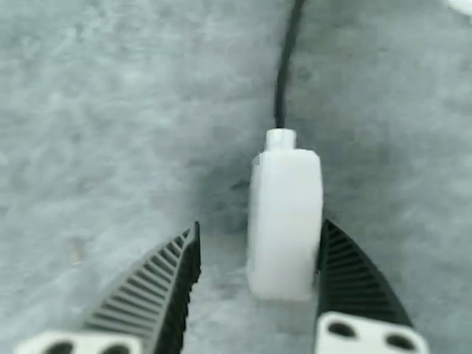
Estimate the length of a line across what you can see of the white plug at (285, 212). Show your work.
True size ≈ 5.9 cm
Edge pixels: (281, 299), (289, 130)
Apparent size = √((289 - 281)² + (299 - 130)²) = 169 px
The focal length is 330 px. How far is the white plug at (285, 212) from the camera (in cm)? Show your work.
Depth = focal length × true size / apparent size = 330 × 5.9 / 169 = 11.5 cm
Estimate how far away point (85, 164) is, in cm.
13.5
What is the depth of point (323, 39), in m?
0.133
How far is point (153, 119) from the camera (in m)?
0.134
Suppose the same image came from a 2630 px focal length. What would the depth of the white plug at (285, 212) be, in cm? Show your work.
Depth = focal length × true size / apparent size = 2630 × 5.9 / 169 = 91.8 cm
